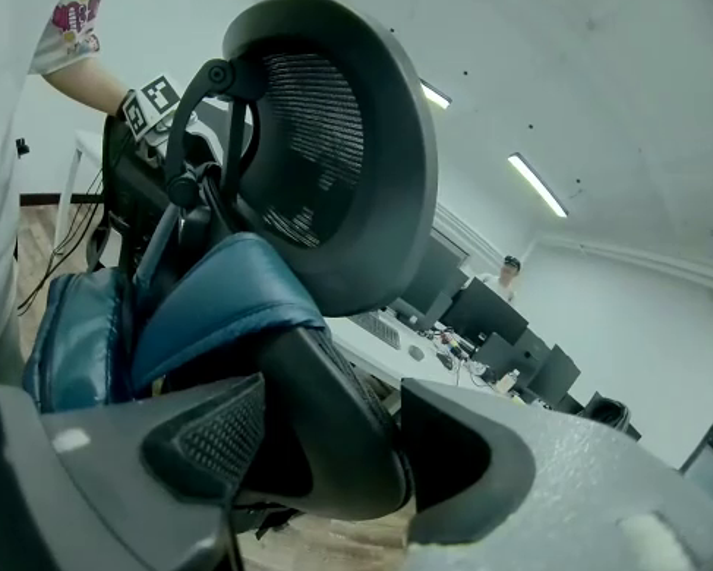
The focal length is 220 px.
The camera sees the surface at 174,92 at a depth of 20.2 centimeters.
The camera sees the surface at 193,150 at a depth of 29.1 centimeters.
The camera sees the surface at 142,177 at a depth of 42.7 centimeters.
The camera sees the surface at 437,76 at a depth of 204.5 centimeters.
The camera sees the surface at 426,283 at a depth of 95.8 centimeters.
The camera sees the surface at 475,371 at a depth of 118.4 centimeters.
